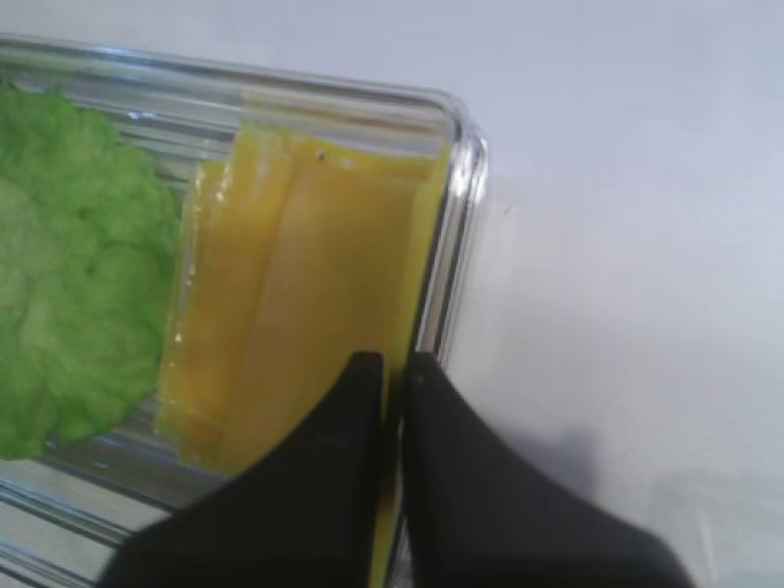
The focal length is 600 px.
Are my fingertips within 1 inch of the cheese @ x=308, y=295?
No

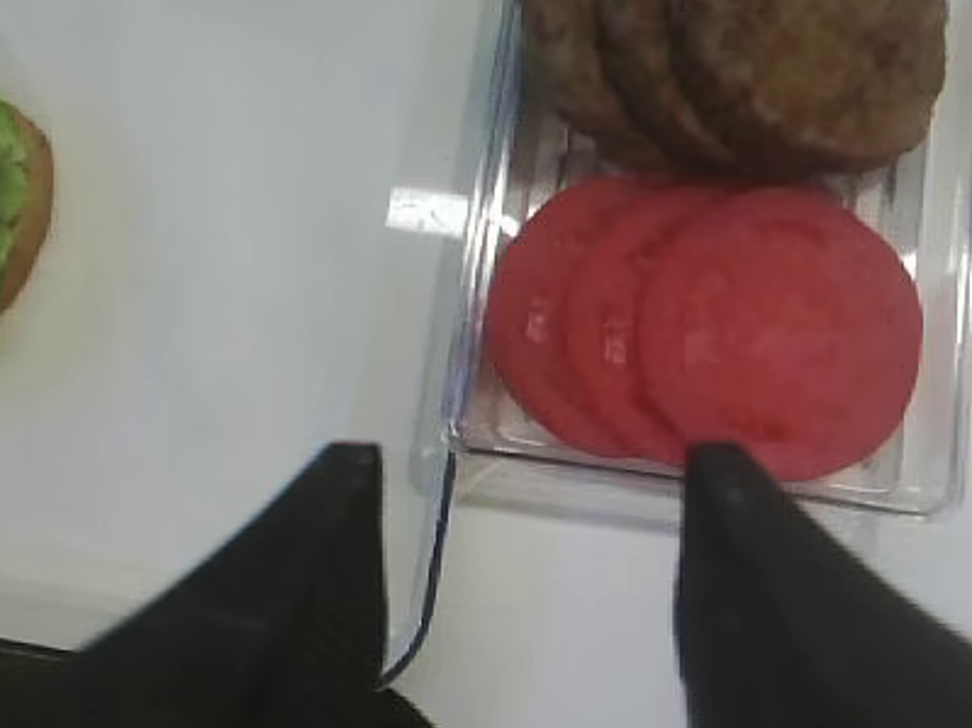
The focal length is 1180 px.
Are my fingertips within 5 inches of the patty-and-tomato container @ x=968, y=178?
No

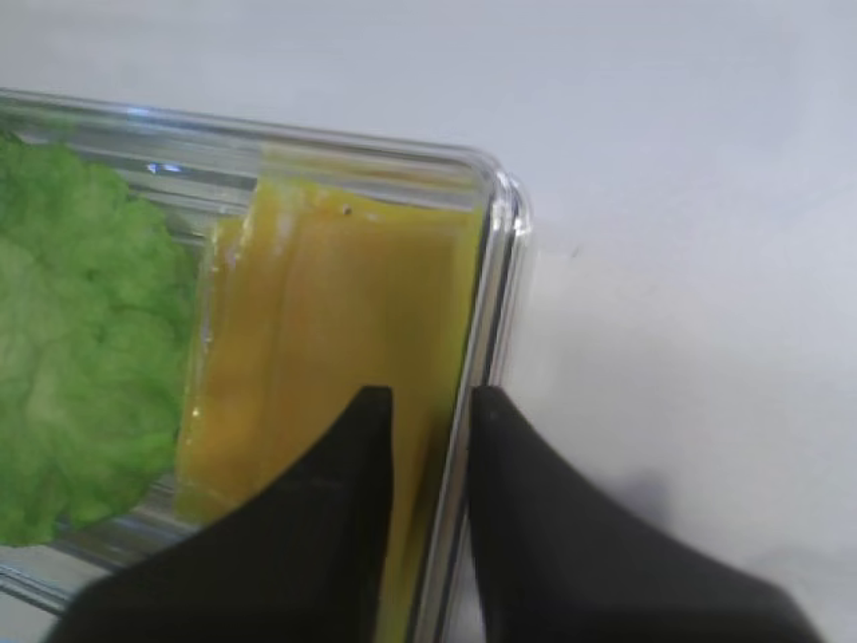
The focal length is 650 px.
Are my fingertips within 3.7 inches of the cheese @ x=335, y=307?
Yes

